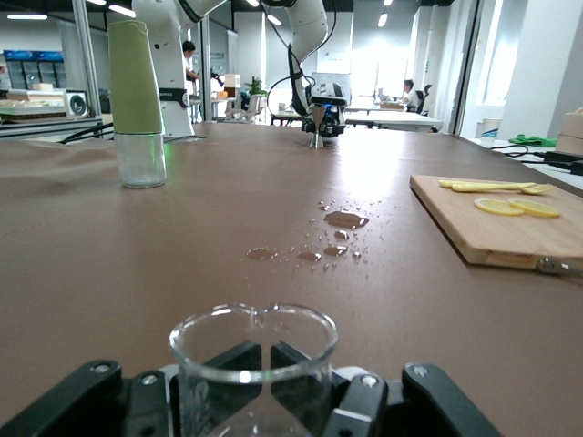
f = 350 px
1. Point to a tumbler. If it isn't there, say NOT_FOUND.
205,383
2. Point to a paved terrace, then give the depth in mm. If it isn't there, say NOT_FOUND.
NOT_FOUND
